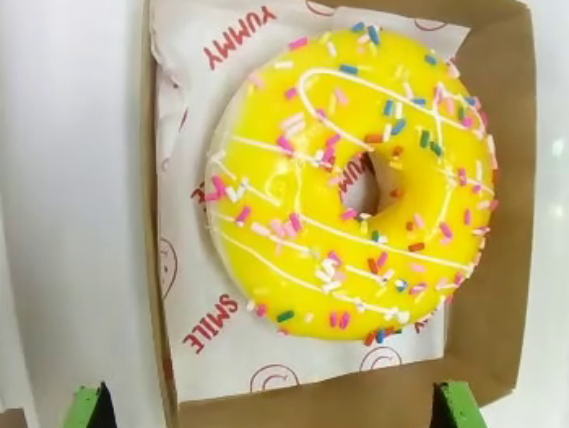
The spot at (403,142) has a depth from the camera of 16 cm.
Comparing the spot at (272,266) and the spot at (509,150), the smaller distance from the camera belongs to the spot at (272,266).
The spot at (256,298) sits 16 cm from the camera.
The camera is separated from the spot at (460,181) by 17 cm.
The spot at (192,36) has a depth from the camera of 16 cm.
